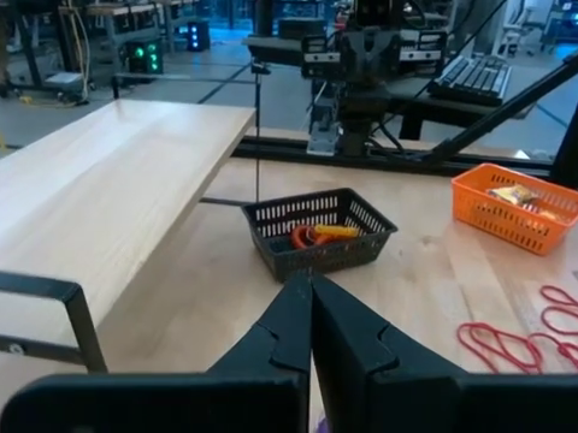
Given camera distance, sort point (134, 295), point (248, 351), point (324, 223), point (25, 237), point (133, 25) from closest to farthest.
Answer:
point (248, 351)
point (134, 295)
point (25, 237)
point (324, 223)
point (133, 25)

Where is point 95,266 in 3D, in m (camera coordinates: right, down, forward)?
(-0.113, 0.029, 0.221)

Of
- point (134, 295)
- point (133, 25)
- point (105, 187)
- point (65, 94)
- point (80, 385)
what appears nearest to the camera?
point (80, 385)

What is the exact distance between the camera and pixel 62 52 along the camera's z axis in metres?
3.499

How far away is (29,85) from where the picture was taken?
3.337m

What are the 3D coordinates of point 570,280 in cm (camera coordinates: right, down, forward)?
(32.8, 7.5, 46.7)

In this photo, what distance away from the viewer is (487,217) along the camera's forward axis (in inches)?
21.22

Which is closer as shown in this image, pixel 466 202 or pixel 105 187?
pixel 105 187

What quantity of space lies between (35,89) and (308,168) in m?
3.637

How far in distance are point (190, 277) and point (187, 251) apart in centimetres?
5.0

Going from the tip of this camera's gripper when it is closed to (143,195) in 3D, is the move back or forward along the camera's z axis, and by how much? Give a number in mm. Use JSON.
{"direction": "forward", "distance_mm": 188}

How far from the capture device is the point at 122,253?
233mm

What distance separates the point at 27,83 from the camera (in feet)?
11.181

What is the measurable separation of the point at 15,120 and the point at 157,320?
3325 millimetres

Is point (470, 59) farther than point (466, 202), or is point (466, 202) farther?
point (470, 59)

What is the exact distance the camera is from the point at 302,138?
0.820m

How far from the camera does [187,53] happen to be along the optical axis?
4131mm

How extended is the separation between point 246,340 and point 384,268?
0.421 meters

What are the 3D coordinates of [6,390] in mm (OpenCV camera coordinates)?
(-232, 143, 305)

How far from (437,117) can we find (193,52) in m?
3.802

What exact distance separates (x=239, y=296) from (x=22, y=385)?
207 millimetres

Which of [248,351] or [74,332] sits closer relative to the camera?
[248,351]

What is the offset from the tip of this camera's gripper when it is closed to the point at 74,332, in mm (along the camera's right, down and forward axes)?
(-106, 34, 67)

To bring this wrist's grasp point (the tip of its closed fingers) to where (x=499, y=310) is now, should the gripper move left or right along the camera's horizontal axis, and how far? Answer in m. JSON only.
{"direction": "right", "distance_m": 0.216}

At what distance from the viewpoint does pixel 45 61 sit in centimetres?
353.5

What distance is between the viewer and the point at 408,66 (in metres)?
0.510

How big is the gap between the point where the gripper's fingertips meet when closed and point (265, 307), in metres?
0.306
